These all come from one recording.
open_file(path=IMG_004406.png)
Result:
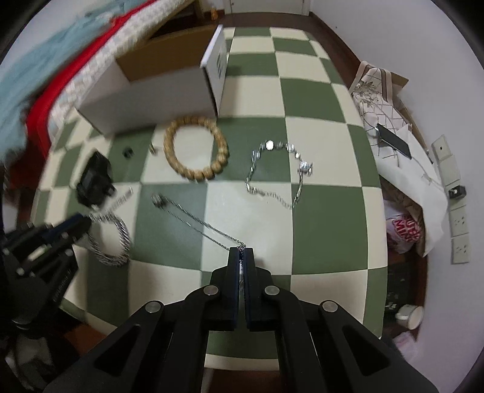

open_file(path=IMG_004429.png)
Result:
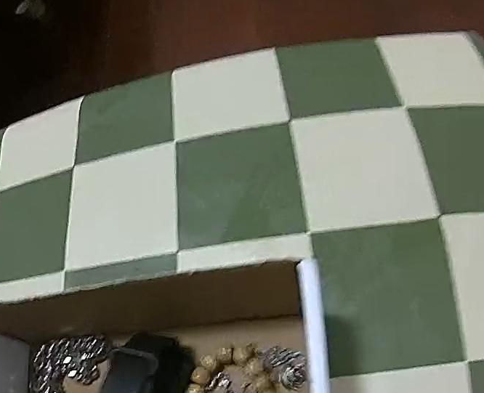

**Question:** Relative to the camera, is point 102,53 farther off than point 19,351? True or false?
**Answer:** True

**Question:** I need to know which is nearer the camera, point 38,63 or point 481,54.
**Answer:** Point 481,54 sits closer.

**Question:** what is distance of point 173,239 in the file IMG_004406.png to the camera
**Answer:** The camera is 157 millimetres from point 173,239 in the file IMG_004406.png.

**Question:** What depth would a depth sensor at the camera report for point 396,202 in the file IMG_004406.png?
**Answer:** Close to 426 millimetres.

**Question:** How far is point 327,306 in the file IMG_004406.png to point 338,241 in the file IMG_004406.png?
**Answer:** About 95 millimetres.

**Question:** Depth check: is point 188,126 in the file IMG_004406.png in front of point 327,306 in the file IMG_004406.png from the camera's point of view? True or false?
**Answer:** False

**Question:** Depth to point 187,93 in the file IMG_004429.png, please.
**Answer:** It's roughly 313 millimetres from the lens.

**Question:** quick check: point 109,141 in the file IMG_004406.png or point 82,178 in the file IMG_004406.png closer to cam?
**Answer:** Point 82,178 in the file IMG_004406.png is nearer the lens.

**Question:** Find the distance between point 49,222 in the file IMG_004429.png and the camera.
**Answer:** About 285 millimetres.

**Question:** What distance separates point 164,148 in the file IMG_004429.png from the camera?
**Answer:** The camera is 293 millimetres from point 164,148 in the file IMG_004429.png.

